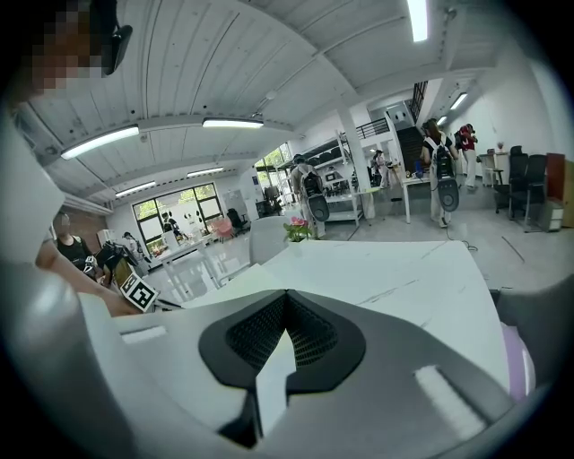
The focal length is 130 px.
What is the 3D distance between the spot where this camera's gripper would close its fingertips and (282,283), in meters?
0.333

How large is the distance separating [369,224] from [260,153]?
163.17 inches

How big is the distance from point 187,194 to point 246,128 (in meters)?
3.432

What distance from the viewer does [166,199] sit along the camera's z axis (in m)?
4.072

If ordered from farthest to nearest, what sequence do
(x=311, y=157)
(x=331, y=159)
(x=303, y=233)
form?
(x=311, y=157), (x=331, y=159), (x=303, y=233)

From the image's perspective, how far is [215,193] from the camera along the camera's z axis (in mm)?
4848

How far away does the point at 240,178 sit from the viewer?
4.888 metres

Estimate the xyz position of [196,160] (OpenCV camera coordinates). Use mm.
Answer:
(-2680, -1864, 3364)

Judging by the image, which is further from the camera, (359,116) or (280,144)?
(359,116)

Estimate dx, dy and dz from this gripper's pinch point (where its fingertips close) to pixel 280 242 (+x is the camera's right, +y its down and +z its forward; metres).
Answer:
(-0.036, 0.057, 0.690)

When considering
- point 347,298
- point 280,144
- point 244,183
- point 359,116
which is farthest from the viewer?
point 359,116

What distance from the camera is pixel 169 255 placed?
4.127 ft

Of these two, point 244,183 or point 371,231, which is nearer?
point 371,231

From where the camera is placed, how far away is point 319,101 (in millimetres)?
2462

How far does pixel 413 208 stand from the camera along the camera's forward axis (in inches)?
89.79

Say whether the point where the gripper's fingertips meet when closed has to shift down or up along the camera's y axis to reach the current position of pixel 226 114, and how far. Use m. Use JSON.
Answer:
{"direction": "up", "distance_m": 2.217}

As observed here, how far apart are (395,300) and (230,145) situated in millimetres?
4513

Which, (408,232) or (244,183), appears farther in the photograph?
(244,183)

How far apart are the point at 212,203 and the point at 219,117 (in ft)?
12.196

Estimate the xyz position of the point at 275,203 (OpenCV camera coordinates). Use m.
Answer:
(-0.432, -0.768, 4.930)

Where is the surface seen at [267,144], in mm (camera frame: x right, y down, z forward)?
(-664, -2653, 4147)

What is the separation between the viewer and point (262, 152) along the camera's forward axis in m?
4.435

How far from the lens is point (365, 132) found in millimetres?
6113

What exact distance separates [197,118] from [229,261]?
306.0cm

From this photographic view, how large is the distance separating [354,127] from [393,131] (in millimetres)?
2087

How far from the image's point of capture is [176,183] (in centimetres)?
415.5

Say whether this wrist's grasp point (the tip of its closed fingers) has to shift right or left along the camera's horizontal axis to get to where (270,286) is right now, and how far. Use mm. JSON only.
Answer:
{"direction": "left", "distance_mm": 48}
